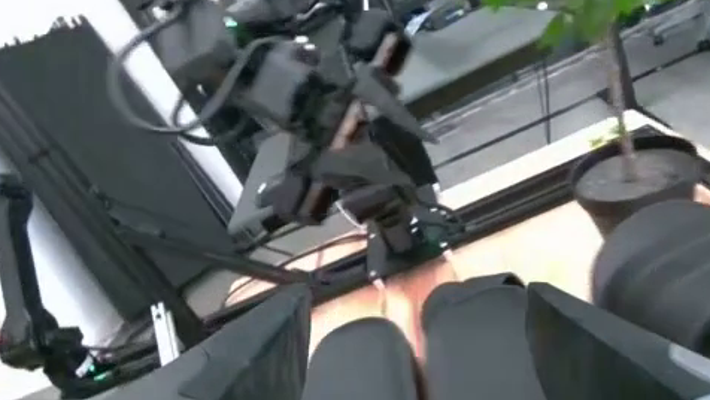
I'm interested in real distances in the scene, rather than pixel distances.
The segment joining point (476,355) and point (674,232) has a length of 120 mm.
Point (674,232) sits 236 mm from the camera.
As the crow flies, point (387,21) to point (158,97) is 3535 mm.
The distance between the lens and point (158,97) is 3579 mm.
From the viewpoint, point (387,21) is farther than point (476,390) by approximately 169 mm.
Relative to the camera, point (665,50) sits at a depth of 2914 mm.
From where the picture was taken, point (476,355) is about 257 mm away.
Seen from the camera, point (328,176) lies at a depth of 406 mm.
